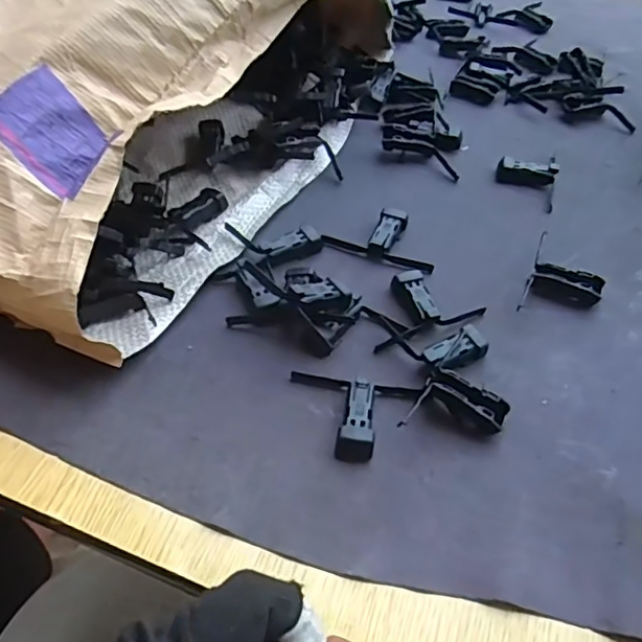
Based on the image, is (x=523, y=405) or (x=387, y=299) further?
(x=387, y=299)

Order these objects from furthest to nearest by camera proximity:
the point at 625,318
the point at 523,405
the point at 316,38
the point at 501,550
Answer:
the point at 316,38 > the point at 625,318 > the point at 523,405 > the point at 501,550

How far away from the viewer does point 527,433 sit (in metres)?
0.341

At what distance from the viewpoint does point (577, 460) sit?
12.97 inches

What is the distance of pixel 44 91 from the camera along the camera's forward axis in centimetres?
34.7

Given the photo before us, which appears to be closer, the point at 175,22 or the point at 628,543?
the point at 628,543

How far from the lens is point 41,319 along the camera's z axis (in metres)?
0.320

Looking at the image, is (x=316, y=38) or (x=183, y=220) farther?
(x=316, y=38)

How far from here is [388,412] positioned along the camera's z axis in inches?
13.62

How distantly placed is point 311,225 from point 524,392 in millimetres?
194

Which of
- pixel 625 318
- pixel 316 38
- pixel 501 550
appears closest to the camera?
pixel 501 550

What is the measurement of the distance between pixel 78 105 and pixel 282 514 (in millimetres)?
268

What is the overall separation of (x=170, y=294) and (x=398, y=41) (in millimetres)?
449

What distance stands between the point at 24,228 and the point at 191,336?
11.4cm

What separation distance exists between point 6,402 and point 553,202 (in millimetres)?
425

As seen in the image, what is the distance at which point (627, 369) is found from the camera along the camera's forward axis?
1.220ft

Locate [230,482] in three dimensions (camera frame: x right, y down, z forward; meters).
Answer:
(-0.048, 0.086, 0.313)

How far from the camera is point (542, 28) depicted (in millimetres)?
695

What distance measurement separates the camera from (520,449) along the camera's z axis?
334mm

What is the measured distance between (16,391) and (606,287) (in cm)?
39.4

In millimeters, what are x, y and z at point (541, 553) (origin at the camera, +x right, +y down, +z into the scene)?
(109, 115, 292)

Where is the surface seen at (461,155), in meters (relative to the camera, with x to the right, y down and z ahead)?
(0.125, -0.147, 0.525)

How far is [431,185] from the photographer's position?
0.499m
